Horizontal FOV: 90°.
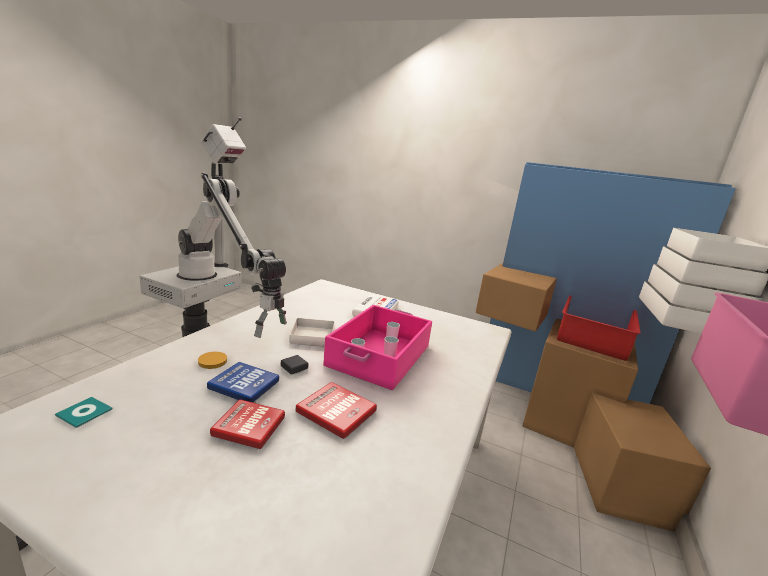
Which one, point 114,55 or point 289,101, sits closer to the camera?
point 114,55

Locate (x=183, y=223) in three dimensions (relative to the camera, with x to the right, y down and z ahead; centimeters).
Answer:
(-190.6, -61.3, 365.1)

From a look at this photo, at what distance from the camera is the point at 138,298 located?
341.3 cm

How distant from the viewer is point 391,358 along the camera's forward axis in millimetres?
1360

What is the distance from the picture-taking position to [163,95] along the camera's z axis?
3.194 m

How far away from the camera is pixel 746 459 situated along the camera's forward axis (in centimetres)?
149.7

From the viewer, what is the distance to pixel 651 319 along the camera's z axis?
243.6 centimetres

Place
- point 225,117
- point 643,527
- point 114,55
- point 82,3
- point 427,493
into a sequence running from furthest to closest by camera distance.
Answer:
point 225,117 > point 114,55 > point 82,3 > point 643,527 > point 427,493

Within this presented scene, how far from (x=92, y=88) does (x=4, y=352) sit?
75.84 inches

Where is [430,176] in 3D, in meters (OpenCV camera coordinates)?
(0.388, -0.929, 3.201)

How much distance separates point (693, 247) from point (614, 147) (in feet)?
3.967

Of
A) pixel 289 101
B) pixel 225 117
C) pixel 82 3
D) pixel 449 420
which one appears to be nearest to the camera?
pixel 449 420

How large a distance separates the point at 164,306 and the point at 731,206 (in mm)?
4294

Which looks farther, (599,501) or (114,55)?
(114,55)

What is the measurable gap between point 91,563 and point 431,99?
320.7cm

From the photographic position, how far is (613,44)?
2.494 meters

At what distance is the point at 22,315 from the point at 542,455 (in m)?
3.548

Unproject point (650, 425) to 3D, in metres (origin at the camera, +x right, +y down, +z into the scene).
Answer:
(1.370, 0.707, 1.974)

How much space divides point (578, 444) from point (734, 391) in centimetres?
159.3

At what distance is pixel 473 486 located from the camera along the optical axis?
197.8cm

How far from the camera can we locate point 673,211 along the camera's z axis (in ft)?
7.378

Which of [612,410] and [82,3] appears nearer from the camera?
[612,410]

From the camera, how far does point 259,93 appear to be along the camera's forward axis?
367.3 cm
